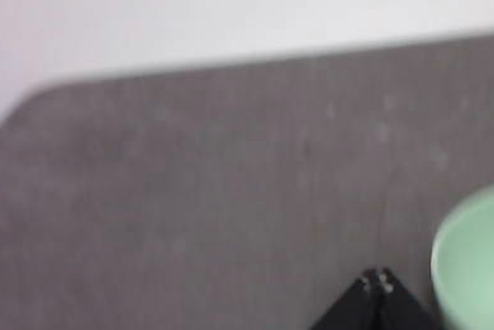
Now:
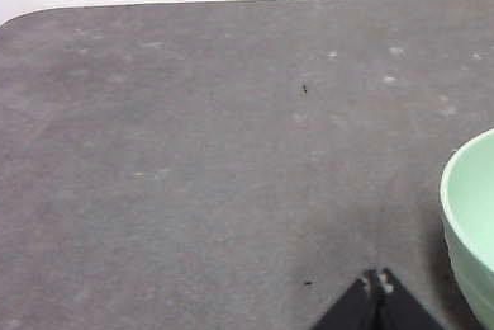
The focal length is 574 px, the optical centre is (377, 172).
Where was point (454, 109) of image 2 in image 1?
[444, 160]
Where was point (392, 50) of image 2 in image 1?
[385, 102]
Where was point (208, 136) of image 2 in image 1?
[219, 203]
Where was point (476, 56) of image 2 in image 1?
[465, 103]
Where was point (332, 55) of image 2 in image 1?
[330, 111]
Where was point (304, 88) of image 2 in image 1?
[306, 147]
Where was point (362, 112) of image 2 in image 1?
[360, 169]
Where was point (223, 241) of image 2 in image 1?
[238, 309]
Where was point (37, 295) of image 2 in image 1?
out of view
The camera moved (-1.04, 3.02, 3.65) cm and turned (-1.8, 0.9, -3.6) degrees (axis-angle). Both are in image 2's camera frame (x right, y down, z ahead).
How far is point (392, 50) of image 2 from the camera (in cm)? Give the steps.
Match in image 1: (385, 102)
Lens distortion: small
With the camera's turn undone = (385, 102) rotated by (1.8, -0.9, 3.6) degrees = (381, 84)
Disparity in y = 84 - 50 = 34 px
Pixels from centre = 84 - 172 = -88 px
Depth = (focal length * move down - pixels from centre * move ahead) / disparity = (574 * 3.02 - (-88) * 3.65) / 34 = (1733.48 - (-321.2)) / 34 = 2054.68 / 34 = 60.4 cm
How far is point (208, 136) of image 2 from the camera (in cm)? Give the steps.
Match in image 1: (219, 203)
Lens distortion: small
With the camera's turn undone = (219, 203) rotated by (1.8, -0.9, 3.6) degrees = (208, 175)
Disparity in y = 175 - 136 = 39 px
Pixels from centre = 175 - 172 = 3 px
Depth = (focal length * move down - pixels from centre * move ahead) / disparity = (574 * 3.02 - 3 * 3.65) / 39 = (1733.48 - 10.95) / 39 = 1722.53 / 39 = 44.2 cm
